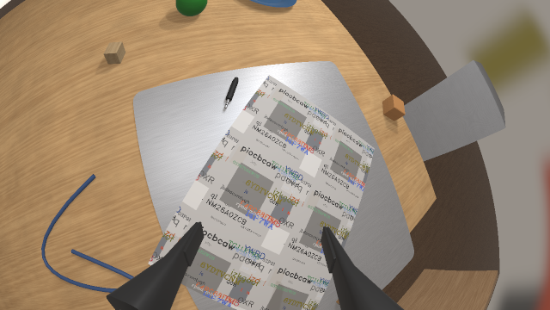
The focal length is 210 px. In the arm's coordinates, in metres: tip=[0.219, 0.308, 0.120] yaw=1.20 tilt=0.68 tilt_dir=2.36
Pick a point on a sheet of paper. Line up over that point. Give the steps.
Sheet of paper: at (271, 203)
Where the gripper would land if it went straight down: (247, 229)
Offset right in the picture: about 0.027 m
Offset up in the picture: about 0.032 m
Picture right, in the arm's axes = (cos(yaw), sin(yaw)) = (cos(1.20), sin(1.20)) = (0.362, 0.932)
Picture up, in the arm's axes = (-sin(yaw), cos(yaw)) = (-0.932, 0.362)
Move = offset right * picture right + offset up * picture up = 0.027 * (0.362, 0.932) + 0.032 * (-0.932, 0.362) = (-0.020, 0.037) m
Goal = tip + move = (0.219, 0.308) + (-0.020, 0.037) = (0.199, 0.345) m
Length of the move = sqrt((-0.020)^2 + 0.037^2) = 0.042 m
Lined up before moving (within 0.02 m)? 0.042 >= 0.02, so no
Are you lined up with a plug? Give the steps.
Plug: at (231, 91)
Where the gripper would land if it went straight down: (247, 229)
Offset right in the picture: about -0.035 m
Offset up in the picture: about 0.169 m
Picture right, in the arm's axes = (cos(yaw), sin(yaw)) = (cos(1.20), sin(1.20)) = (0.362, 0.932)
Picture up, in the arm's axes = (-sin(yaw), cos(yaw)) = (-0.932, 0.362)
Move = offset right * picture right + offset up * picture up = -0.035 * (0.362, 0.932) + 0.169 * (-0.932, 0.362) = (-0.170, 0.029) m
Goal = tip + move = (0.219, 0.308) + (-0.170, 0.029) = (0.049, 0.337) m
Length of the move = sqrt((-0.170)^2 + 0.029^2) = 0.172 m
Lined up (within 0.02 m)? 0.172 >= 0.02, so no
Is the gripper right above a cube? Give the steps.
Cube: at (114, 52)
Where the gripper would land if it went straight down: (247, 229)
Offset right in the picture: about -0.218 m
Offset up in the picture: about 0.206 m
Picture right, in the arm's axes = (cos(yaw), sin(yaw)) = (cos(1.20), sin(1.20)) = (0.362, 0.932)
Picture up, in the arm's axes = (-sin(yaw), cos(yaw)) = (-0.932, 0.362)
Move = offset right * picture right + offset up * picture up = -0.218 * (0.362, 0.932) + 0.206 * (-0.932, 0.362) = (-0.271, -0.129) m
Goal = tip + move = (0.219, 0.308) + (-0.271, -0.129) = (-0.052, 0.179) m
Length of the move = sqrt((-0.271)^2 + (-0.129)^2) = 0.300 m
Lined up (within 0.02 m)? 0.300 >= 0.02, so no
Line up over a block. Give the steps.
Block: at (394, 108)
Where the gripper would land if it went straight down: (247, 229)
Offset right in the picture: about 0.251 m
Offset up in the picture: about 0.204 m
Picture right, in the arm's axes = (cos(yaw), sin(yaw)) = (cos(1.20), sin(1.20)) = (0.362, 0.932)
Picture up, in the arm's axes = (-sin(yaw), cos(yaw)) = (-0.932, 0.362)
Move = offset right * picture right + offset up * picture up = 0.251 * (0.362, 0.932) + 0.204 * (-0.932, 0.362) = (-0.099, 0.308) m
Goal = tip + move = (0.219, 0.308) + (-0.099, 0.308) = (0.120, 0.616) m
Length of the move = sqrt((-0.099)^2 + 0.308^2) = 0.324 m
Lined up before moving (within 0.02 m)? 0.324 >= 0.02, so no
